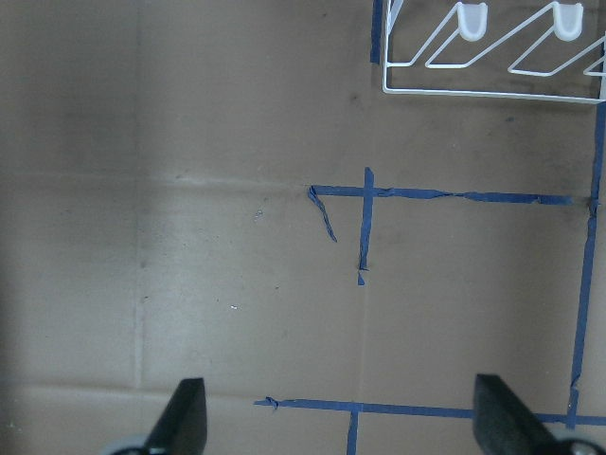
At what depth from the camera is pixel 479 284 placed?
478 mm

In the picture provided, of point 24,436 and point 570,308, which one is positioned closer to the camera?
point 570,308

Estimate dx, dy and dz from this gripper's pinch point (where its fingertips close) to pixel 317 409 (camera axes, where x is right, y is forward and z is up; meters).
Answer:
(0.000, 0.337, -0.149)

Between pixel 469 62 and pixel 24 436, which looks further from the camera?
pixel 24 436

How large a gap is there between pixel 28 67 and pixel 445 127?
45.7 centimetres

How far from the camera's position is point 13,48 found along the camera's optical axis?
476mm

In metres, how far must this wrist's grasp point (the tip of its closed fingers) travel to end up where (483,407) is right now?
0.050

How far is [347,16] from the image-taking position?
1.510 feet

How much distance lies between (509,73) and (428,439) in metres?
0.409

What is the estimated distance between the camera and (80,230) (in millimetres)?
490

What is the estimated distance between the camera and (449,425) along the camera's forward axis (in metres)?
0.492

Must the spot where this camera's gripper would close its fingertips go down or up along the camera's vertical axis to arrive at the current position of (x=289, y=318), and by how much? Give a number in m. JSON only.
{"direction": "down", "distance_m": 0.045}

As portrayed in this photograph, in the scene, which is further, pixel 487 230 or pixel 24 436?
pixel 24 436

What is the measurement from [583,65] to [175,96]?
43.2 centimetres

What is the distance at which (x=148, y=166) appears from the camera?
0.481 metres

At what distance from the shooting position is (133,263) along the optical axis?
0.491 meters

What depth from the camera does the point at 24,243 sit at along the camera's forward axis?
1.619ft

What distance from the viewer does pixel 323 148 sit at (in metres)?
0.472

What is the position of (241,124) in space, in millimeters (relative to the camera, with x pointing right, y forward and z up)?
(-72, 474, 108)

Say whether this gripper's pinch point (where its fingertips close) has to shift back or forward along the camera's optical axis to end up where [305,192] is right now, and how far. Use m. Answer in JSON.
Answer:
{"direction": "forward", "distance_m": 0.318}

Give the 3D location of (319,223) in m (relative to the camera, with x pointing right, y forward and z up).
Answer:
(0.013, 0.479, 0.002)

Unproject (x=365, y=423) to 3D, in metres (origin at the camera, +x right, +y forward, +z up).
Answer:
(0.065, 0.496, -0.224)

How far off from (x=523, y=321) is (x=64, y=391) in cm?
52.6

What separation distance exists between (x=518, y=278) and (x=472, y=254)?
0.057 m

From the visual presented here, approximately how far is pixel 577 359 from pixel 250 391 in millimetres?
365
